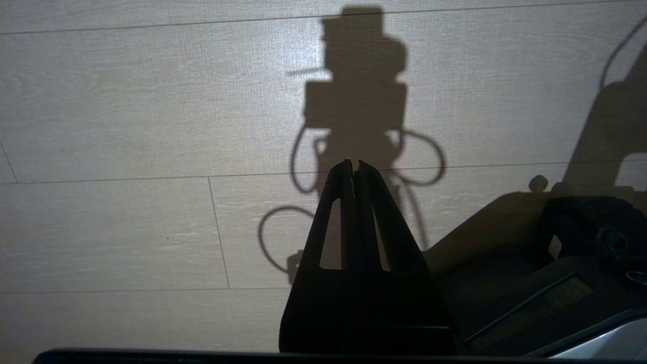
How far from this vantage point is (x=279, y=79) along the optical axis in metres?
0.41

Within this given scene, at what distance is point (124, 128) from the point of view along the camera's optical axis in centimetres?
43.8

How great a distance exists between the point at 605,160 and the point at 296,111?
1.389 ft

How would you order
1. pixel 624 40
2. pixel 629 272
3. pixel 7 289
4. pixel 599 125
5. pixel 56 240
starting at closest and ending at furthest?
pixel 629 272 → pixel 624 40 → pixel 599 125 → pixel 56 240 → pixel 7 289

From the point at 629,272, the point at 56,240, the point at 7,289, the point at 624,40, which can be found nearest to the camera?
the point at 629,272

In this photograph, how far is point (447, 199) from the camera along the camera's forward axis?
1.532ft

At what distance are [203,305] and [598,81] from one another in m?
0.65

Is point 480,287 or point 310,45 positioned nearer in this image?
point 310,45

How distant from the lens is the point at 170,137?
441mm

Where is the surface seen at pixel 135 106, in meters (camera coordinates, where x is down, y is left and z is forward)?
(-0.104, 0.247, 0.427)

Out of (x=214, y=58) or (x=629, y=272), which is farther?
(x=214, y=58)

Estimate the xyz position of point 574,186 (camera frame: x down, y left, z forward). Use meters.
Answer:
(0.001, -0.352, 0.456)

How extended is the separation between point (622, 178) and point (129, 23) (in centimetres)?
67.7

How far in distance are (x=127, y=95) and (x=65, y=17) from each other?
0.353ft

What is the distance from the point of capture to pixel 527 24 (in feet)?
1.26

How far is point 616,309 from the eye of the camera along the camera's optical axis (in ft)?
0.81

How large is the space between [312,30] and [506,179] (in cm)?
32.8

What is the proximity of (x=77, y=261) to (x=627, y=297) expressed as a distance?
686 mm

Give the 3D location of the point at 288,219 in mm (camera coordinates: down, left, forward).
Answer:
(49, 52, 481)

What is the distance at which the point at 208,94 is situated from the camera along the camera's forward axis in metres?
0.42

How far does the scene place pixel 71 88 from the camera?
0.42 m

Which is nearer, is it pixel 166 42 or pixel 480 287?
pixel 166 42

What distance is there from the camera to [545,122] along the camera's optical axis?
1.396ft
